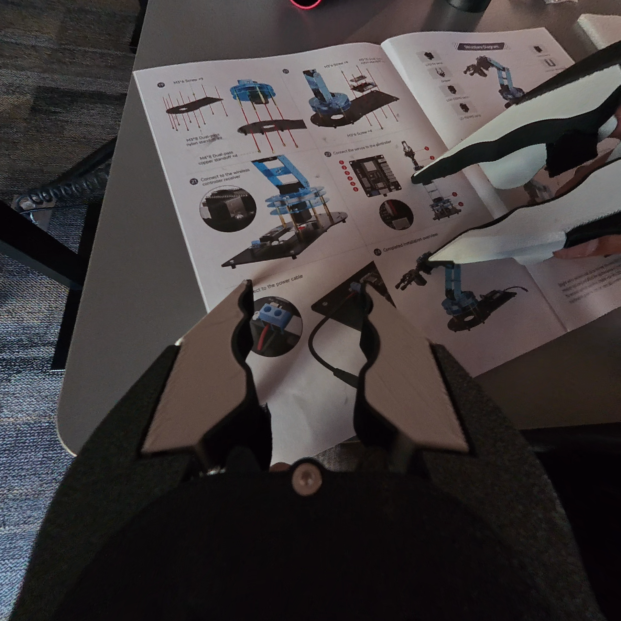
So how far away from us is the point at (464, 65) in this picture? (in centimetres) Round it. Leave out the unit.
24
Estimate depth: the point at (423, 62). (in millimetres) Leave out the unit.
236
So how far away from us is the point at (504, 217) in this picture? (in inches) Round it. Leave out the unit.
6
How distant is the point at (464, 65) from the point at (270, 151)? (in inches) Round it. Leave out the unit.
8
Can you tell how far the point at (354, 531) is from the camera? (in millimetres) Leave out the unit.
45
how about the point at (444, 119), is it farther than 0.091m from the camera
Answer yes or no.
yes
